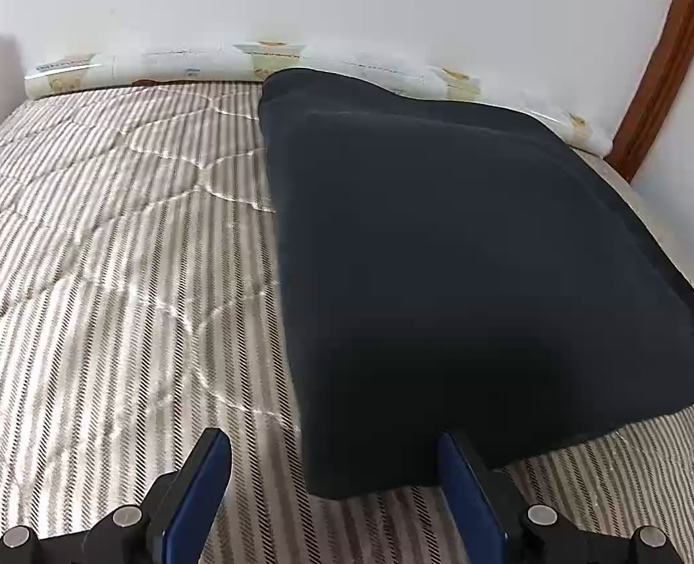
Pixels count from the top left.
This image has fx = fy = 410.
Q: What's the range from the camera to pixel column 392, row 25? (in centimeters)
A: 42.0
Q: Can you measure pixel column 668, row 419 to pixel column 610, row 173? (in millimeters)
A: 417
